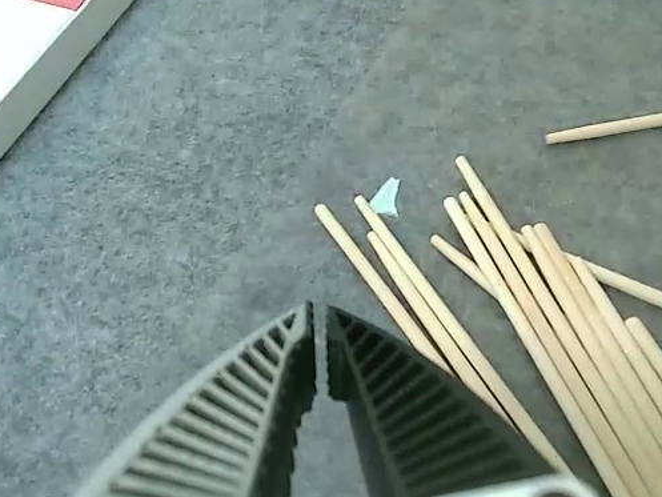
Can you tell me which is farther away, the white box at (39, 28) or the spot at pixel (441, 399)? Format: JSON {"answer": "white box at (39, 28)"}
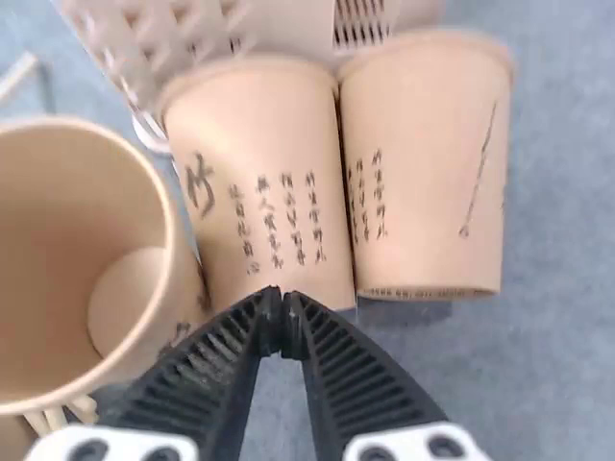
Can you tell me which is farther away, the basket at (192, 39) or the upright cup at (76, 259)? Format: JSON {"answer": "upright cup"}
